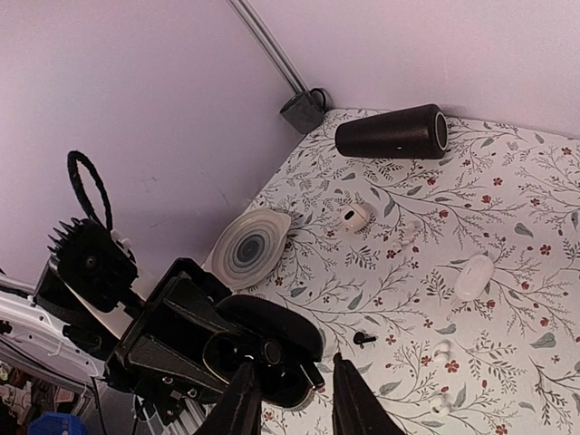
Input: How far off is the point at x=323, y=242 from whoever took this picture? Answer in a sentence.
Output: The point at x=323, y=242 sits 55.0 centimetres from the camera.
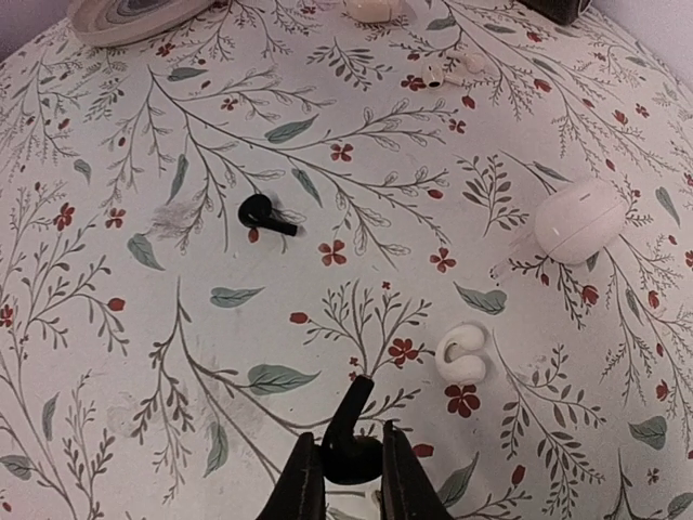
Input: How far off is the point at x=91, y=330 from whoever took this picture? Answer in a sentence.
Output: The point at x=91, y=330 sits 16.3 centimetres from the camera.
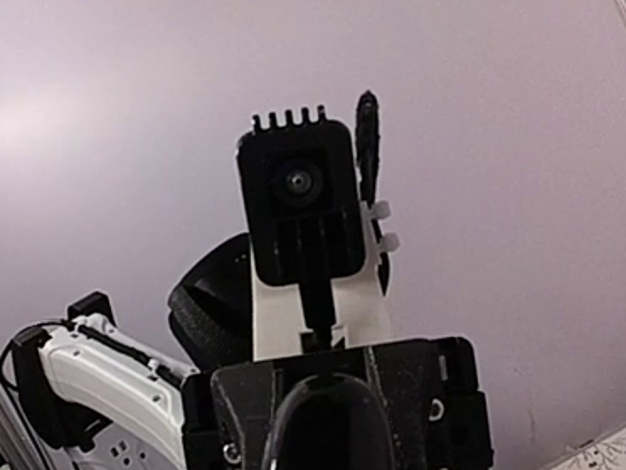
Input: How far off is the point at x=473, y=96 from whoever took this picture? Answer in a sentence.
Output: The point at x=473, y=96 sits 68.3 centimetres from the camera.
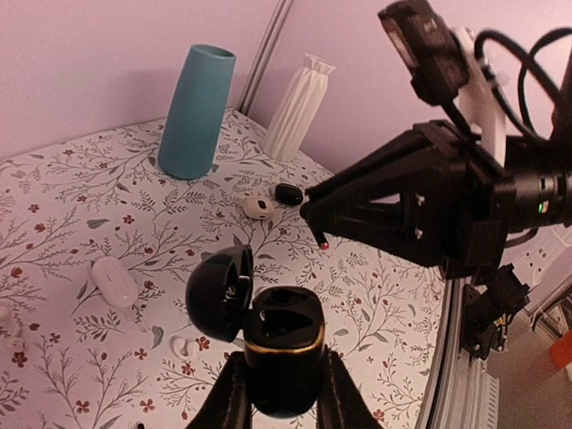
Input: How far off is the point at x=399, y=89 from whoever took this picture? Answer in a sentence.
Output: The point at x=399, y=89 sits 63.7 centimetres from the camera.
